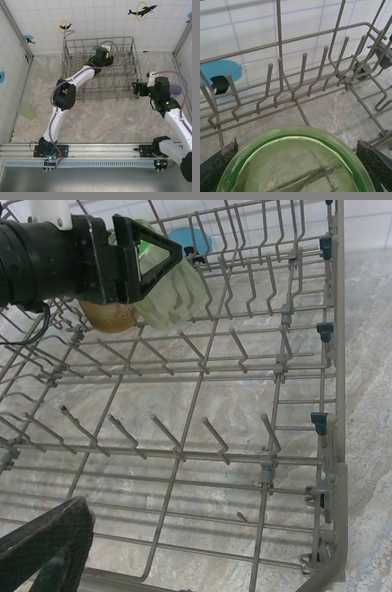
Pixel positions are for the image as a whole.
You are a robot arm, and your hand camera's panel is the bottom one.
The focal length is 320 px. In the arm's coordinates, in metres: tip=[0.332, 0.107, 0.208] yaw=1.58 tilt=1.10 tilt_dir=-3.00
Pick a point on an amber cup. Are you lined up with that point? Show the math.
Amber cup: pixel (109, 317)
Where the gripper would land, going straight down: (308, 583)
Gap right in the image ≈ -0.193 m
Gap up in the image ≈ 0.270 m
Image right, in the arm's axes = (cos(yaw), sin(yaw)) = (cos(1.58), sin(1.58)) = (-0.009, 1.000)
Image up, in the arm's axes = (-sin(yaw), cos(yaw)) = (-1.000, -0.009)
Move = gap right × image right + gap up × image up = -0.193 × (-0.009, 1.000) + 0.270 × (-1.000, -0.009) = (-0.268, -0.195) m
New position = tip + move = (0.332, 0.107) + (-0.268, -0.195) = (0.064, -0.088) m
Length of the move = √((-0.268)² + (-0.195)²) = 0.331 m
Lined up (within 0.02 m)? 0.331 ≥ 0.02, so no
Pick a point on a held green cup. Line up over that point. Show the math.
Held green cup: pixel (166, 286)
Where the gripper would land, going straight down: (308, 583)
Gap right in the image ≈ -0.101 m
Gap up in the image ≈ 0.253 m
Image right, in the arm's axes = (cos(yaw), sin(yaw)) = (cos(1.58), sin(1.58)) = (-0.009, 1.000)
Image up, in the arm's axes = (-sin(yaw), cos(yaw)) = (-1.000, -0.009)
Move = gap right × image right + gap up × image up = -0.101 × (-0.009, 1.000) + 0.253 × (-1.000, -0.009) = (-0.252, -0.103) m
New position = tip + move = (0.332, 0.107) + (-0.252, -0.103) = (0.080, 0.004) m
Length of the move = √((-0.252)² + (-0.103)²) = 0.272 m
Lined up before the move (within 0.02 m)? 0.272 ≥ 0.02, so no
